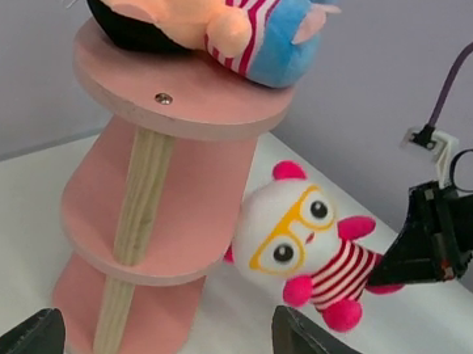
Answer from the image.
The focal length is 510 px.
(1) Give the lateral move that would center the gripper on the blue fabric at pixel column 279, row 64. Spell it out.
Solution: Right by three inches
(2) Would the gripper still be short of the blue fabric at pixel column 279, row 64 after advancing 5 inches in the direction it points? Yes or no?
Solution: Yes
